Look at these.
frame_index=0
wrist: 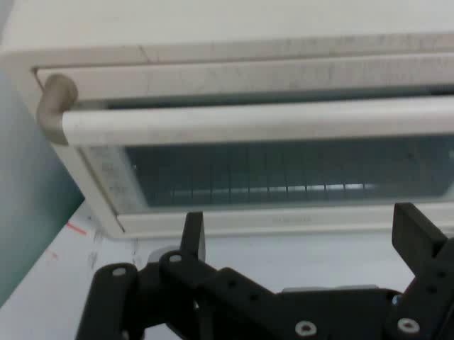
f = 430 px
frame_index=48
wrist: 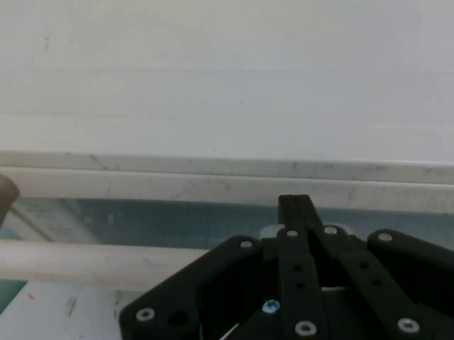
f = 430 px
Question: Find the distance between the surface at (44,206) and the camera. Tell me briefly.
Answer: Depth: 274 mm.

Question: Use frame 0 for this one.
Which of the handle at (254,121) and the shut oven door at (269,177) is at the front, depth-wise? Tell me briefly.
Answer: It looks like the handle is nearer.

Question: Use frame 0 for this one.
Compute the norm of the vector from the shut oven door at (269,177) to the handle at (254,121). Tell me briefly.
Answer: 285 mm or so.

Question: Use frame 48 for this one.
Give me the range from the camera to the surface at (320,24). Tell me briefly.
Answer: About 237 mm from the camera.

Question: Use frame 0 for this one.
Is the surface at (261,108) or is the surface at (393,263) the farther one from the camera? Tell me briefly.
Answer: The surface at (393,263) is deeper.

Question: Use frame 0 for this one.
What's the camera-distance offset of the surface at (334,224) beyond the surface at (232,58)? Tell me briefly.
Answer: Approximately 234 mm.

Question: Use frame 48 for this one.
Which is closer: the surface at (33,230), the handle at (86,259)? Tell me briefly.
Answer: The handle at (86,259), it seems.

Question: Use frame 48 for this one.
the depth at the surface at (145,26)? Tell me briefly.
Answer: It's 243 mm away.

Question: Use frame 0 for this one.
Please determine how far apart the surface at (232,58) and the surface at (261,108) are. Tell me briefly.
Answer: The distance is about 42 mm.

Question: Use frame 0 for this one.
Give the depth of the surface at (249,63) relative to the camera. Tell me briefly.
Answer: It's 290 mm away.

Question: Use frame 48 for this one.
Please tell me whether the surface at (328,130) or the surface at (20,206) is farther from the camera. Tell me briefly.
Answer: The surface at (20,206) is the more distant one.

